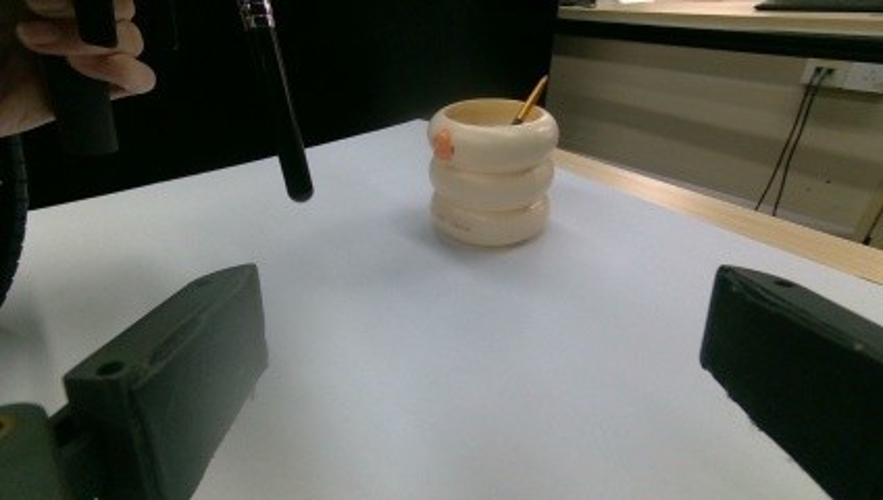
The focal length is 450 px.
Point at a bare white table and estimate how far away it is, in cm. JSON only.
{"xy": [469, 355], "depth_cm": 26.8}
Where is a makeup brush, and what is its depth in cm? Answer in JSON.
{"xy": [278, 103], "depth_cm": 18.5}
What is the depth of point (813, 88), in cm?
112.8
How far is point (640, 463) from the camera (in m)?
0.21
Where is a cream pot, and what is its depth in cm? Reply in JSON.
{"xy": [492, 171], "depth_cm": 32.9}
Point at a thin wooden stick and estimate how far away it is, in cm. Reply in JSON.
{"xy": [532, 101], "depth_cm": 36.1}
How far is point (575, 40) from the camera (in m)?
1.54
